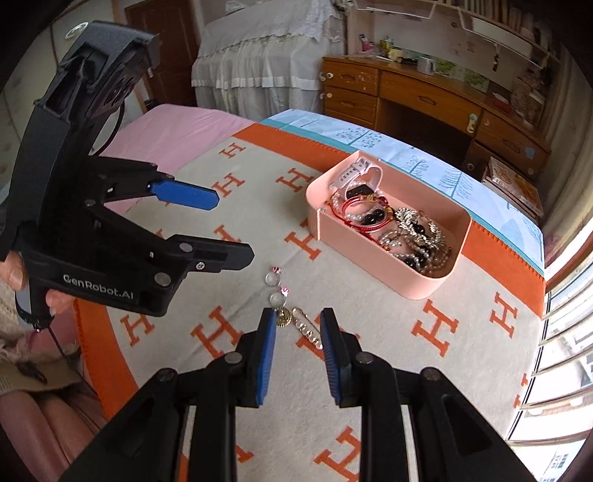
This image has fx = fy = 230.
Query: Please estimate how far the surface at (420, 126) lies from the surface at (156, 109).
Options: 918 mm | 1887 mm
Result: 1887 mm
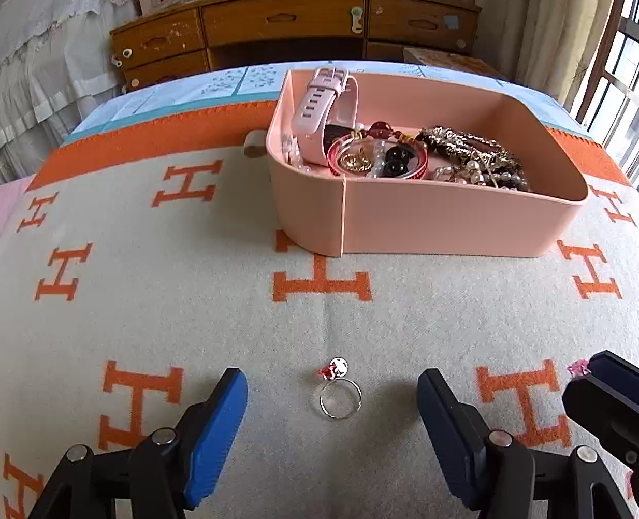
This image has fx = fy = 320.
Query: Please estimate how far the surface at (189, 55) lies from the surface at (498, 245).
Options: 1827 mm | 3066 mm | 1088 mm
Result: 1088 mm
